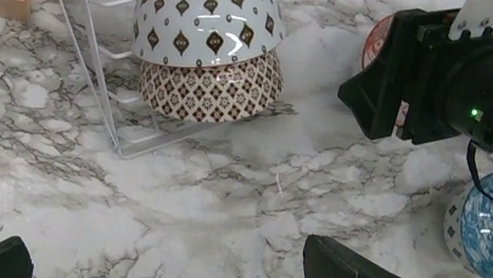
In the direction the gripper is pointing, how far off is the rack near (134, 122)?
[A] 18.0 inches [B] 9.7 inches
[B]
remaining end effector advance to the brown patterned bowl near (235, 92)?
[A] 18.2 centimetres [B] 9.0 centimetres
[A]
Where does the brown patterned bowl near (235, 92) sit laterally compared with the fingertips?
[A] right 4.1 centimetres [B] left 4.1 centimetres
[A]
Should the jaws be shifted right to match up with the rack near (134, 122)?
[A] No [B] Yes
[A]
